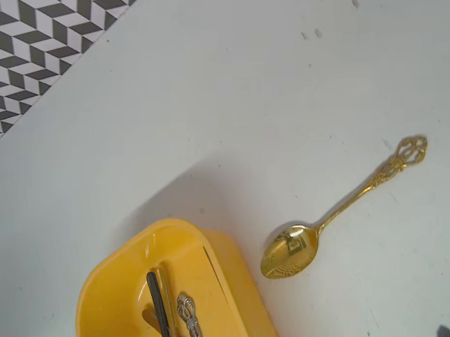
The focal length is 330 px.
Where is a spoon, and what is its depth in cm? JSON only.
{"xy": [289, 256], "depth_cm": 27.8}
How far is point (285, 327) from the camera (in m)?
0.278
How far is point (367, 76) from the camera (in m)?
0.285
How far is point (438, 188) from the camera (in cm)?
25.0
